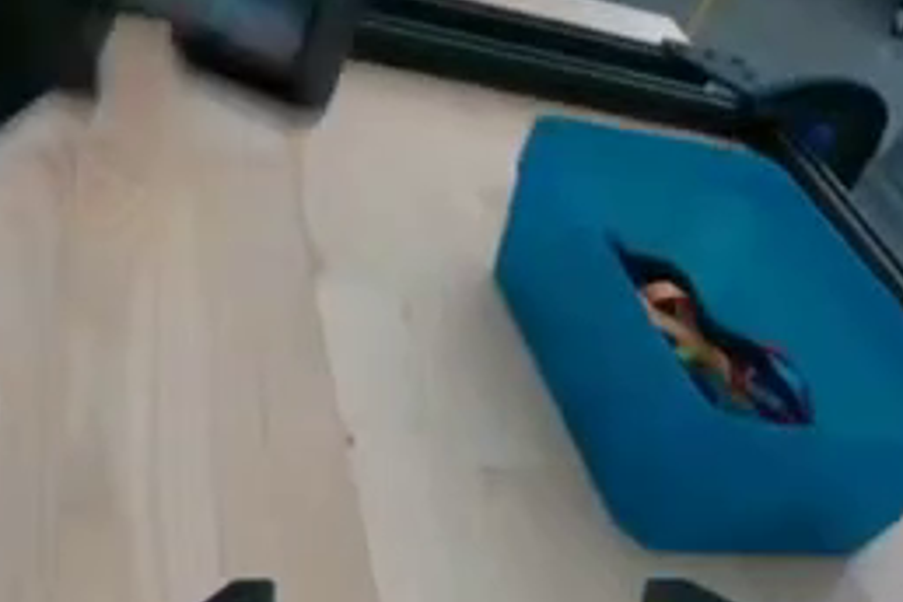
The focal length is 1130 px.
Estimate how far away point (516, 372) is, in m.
0.440
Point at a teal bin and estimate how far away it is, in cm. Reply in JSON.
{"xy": [726, 481], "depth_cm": 36.1}
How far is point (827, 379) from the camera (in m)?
0.448
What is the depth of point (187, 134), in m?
0.503
